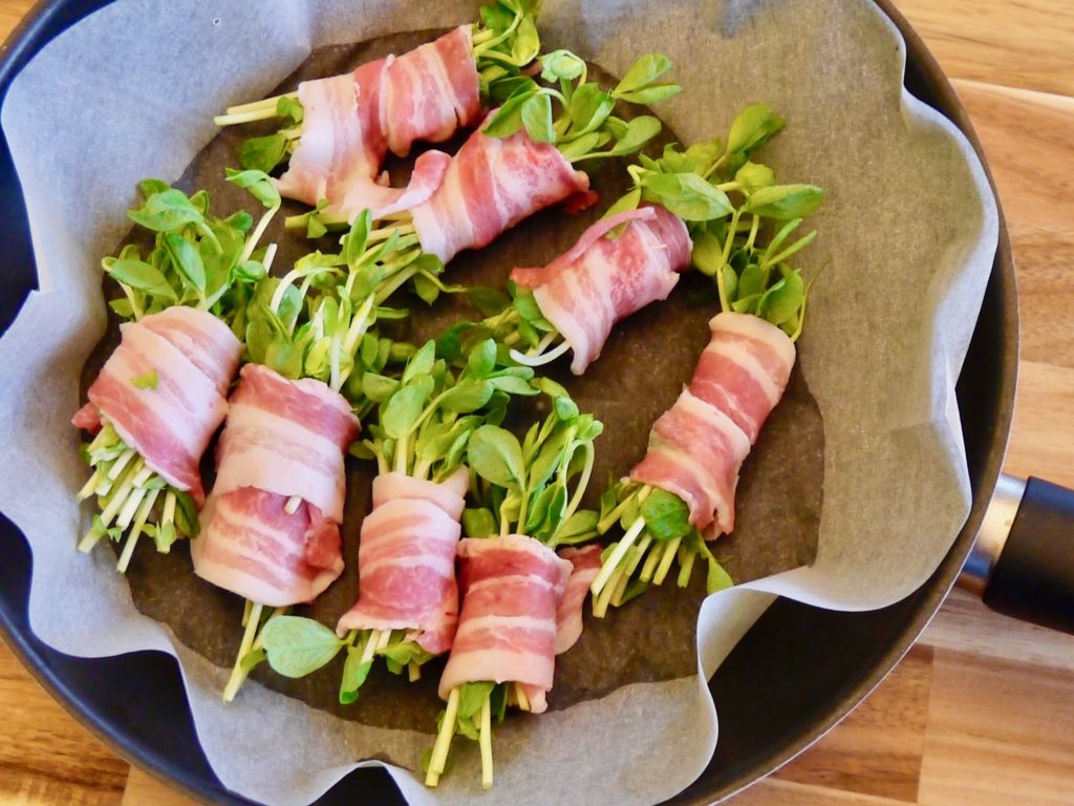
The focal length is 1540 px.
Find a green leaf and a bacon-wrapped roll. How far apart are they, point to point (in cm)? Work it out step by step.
Green leaf: at (686, 195), depth ≈ 43.2 cm
Bacon-wrapped roll: at (277, 491), depth ≈ 42.2 cm
Offset in the image plane ≈ 13.9 cm
Depth offset = 43.2 − 42.2 = 1.0 cm
Total distance = √(offset in the image plane² + depth offset²) = √(13.9² + 1.0²) = 13.9 cm
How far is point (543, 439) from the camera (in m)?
0.428
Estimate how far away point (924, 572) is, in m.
0.397
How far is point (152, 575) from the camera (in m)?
0.436
